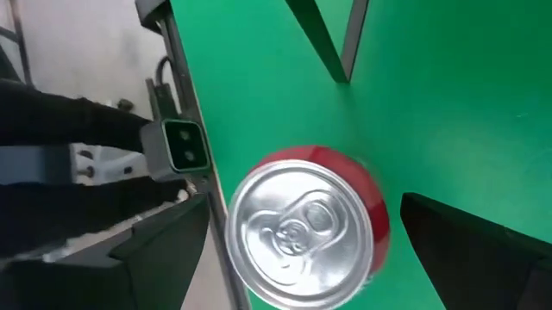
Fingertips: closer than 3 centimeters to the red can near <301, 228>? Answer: Yes.
